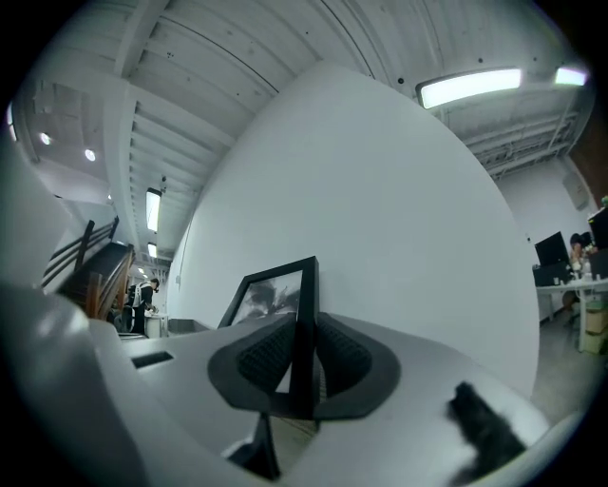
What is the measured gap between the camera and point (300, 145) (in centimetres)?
32.5

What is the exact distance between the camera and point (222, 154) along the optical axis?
1.295 metres

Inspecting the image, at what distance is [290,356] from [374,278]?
116mm

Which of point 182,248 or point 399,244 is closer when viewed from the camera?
point 399,244

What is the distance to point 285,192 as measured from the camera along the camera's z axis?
0.304 meters

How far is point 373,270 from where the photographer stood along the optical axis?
153 mm

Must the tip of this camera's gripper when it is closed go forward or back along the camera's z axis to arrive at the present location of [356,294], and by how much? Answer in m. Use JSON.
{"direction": "forward", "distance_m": 0.051}

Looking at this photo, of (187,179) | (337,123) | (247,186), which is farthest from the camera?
(187,179)

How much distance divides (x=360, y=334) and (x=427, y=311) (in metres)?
0.095

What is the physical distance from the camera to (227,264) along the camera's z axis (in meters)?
0.401

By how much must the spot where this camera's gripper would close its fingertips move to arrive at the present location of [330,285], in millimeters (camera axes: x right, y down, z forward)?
(38, 1, 75)

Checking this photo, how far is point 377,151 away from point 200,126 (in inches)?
56.35

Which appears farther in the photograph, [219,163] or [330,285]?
[219,163]

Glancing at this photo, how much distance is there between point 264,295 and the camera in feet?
0.495

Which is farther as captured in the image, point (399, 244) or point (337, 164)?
point (337, 164)

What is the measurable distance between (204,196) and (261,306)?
1.597 metres

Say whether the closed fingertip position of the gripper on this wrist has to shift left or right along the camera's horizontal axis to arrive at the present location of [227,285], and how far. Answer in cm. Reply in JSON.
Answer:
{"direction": "left", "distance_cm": 21.7}

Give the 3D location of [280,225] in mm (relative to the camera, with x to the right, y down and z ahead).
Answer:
(-51, -37, 281)

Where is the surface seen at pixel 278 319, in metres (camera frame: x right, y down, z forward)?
(-0.020, 0.054, 0.096)

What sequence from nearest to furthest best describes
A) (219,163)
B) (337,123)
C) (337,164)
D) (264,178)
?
(337,164) → (337,123) → (264,178) → (219,163)

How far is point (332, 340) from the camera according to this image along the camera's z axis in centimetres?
8.4

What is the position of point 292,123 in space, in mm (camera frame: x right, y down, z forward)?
(-50, -419, 409)

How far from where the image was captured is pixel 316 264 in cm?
15.6

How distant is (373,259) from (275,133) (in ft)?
1.904

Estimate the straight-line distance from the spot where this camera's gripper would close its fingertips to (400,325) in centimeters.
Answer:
10.7

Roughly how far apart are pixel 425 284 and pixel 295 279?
0.437ft

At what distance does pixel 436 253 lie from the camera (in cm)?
11.5
